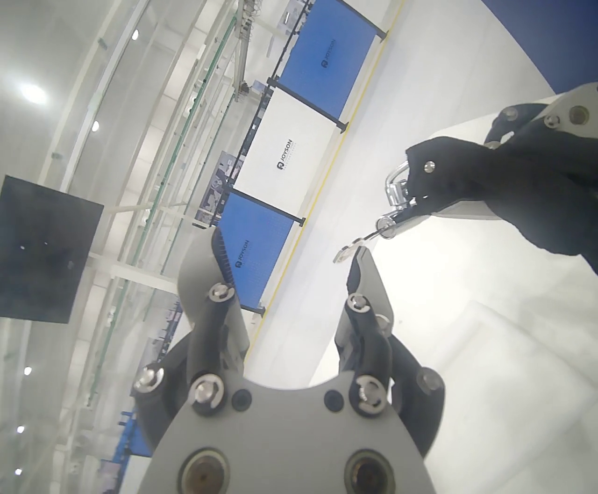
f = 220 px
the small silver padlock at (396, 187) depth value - 0.17m
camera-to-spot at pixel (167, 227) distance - 4.28m
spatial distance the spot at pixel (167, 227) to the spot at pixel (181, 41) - 3.47m
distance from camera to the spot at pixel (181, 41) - 3.90m
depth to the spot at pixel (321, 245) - 2.44m
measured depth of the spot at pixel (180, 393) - 0.07m
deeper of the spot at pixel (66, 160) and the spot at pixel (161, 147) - the spot at pixel (161, 147)
